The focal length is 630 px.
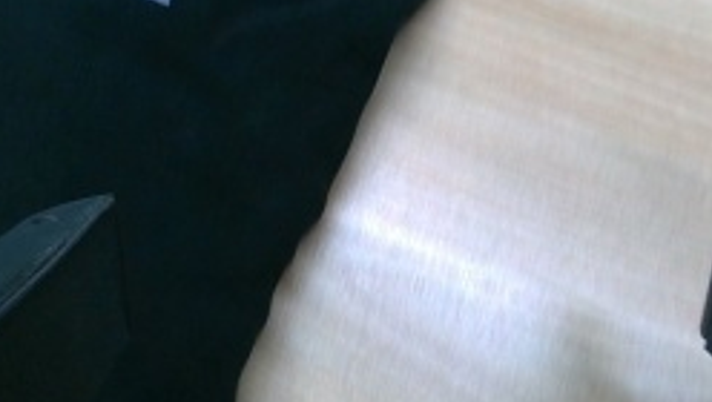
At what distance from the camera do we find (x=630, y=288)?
0.127 m

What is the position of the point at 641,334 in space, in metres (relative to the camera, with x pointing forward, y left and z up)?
(0.124, -0.057, -0.026)

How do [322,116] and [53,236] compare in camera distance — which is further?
[322,116]

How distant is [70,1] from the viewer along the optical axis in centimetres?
15.6

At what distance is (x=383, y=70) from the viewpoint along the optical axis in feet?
0.479

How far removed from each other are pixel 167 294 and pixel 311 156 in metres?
0.044

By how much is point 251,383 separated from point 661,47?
120 millimetres

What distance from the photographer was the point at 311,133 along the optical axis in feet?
0.459

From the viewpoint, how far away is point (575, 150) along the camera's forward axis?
0.138m

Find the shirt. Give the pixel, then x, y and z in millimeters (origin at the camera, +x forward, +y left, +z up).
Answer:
[41,76], at (146, 74, 30)

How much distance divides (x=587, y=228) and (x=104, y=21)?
12.3 cm

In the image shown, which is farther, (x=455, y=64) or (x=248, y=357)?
(x=455, y=64)

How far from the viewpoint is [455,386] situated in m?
0.123

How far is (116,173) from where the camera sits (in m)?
0.132

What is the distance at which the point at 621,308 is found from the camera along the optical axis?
0.126m

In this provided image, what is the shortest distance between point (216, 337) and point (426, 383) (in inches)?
1.62

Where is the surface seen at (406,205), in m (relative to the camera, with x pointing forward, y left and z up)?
(0.135, -0.011, -0.001)

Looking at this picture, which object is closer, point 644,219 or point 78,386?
point 78,386
